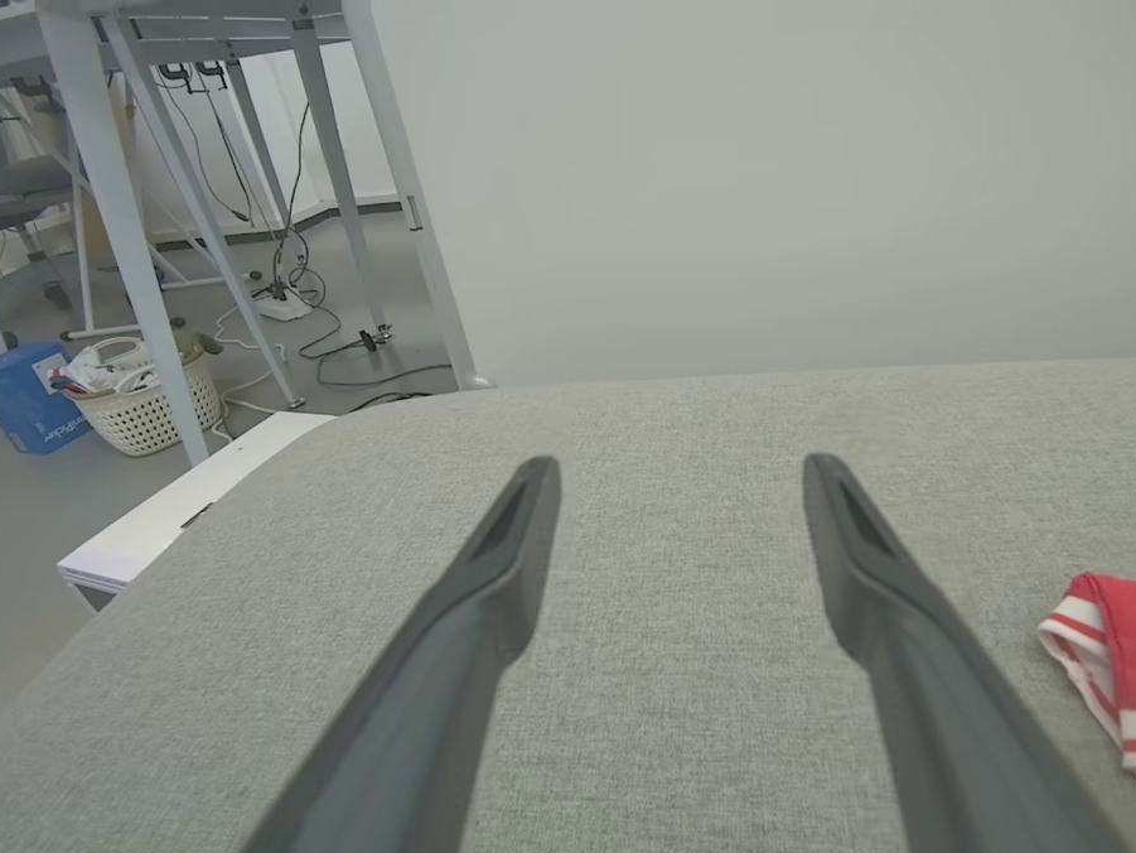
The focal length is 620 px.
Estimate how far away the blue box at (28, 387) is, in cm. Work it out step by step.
Actual span ≈ 22.7 cm
Opposite edges: (9, 350), (60, 447)
Apparent span = √((60 - 9)² + (447 - 350)²) = 110 px
Depth = focal length · actual span / apparent span = 620 · 22.7 / 110 = 127.9 cm
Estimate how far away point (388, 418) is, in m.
0.455
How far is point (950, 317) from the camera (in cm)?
61.4
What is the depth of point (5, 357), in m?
1.265
